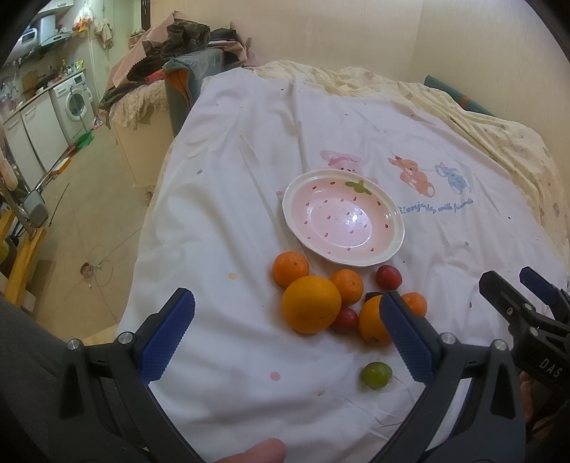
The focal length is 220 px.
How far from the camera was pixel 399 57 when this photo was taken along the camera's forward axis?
46.98 inches

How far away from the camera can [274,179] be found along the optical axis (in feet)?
1.229

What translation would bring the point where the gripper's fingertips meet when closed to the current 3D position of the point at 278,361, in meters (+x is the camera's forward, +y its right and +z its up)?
(0.060, -0.008, -0.098)

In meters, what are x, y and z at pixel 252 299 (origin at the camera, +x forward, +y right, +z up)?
(0.234, -0.038, -0.079)

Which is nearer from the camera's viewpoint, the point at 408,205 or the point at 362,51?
the point at 408,205

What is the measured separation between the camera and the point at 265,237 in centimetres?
29.6

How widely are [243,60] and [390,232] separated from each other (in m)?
0.936

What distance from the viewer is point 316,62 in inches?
50.10

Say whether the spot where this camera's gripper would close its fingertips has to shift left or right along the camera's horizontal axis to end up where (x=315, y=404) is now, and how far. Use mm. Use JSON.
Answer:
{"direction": "right", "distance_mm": 28}

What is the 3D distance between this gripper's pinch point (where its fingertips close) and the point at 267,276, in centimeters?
13.2

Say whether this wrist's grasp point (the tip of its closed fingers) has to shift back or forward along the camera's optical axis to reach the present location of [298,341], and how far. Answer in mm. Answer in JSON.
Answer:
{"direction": "forward", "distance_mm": 81}

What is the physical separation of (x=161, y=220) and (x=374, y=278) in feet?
1.045

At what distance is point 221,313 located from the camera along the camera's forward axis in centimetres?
21.1

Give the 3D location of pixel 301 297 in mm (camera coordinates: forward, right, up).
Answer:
(207, 15, -67)

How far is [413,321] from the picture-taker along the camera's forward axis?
73mm

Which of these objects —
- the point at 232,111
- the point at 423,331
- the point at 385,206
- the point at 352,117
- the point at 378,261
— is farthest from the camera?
the point at 352,117

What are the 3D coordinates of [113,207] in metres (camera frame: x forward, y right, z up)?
(0.934, -0.955, 0.118)

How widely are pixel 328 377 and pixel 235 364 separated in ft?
0.308

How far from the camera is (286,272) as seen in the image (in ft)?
0.801

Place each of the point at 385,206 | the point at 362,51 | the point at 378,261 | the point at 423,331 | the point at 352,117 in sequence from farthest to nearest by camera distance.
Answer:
the point at 362,51, the point at 352,117, the point at 385,206, the point at 378,261, the point at 423,331

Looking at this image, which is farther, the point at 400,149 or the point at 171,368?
the point at 400,149

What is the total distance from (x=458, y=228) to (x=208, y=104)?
62.0 centimetres

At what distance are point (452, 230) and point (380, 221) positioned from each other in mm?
175

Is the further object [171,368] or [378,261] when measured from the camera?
[378,261]

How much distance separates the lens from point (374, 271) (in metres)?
0.289

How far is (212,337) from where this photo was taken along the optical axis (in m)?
0.193

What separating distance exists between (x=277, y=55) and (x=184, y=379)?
170.5cm
